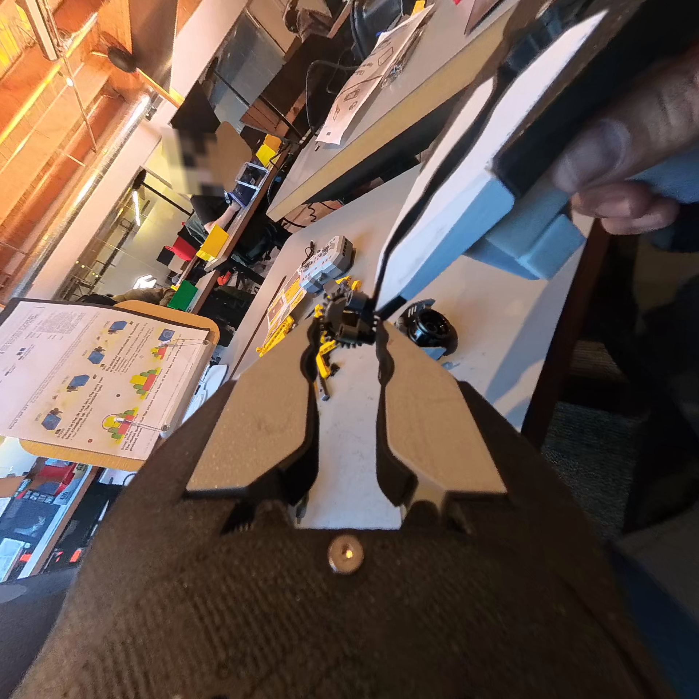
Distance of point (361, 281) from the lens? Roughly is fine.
about 40 centimetres
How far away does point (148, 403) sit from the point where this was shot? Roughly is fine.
about 56 centimetres
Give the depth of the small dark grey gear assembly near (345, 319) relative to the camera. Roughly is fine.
about 13 centimetres
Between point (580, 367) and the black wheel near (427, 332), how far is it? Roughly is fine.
about 74 centimetres
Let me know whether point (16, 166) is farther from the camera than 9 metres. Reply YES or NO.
NO
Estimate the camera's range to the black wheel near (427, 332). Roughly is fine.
about 22 centimetres
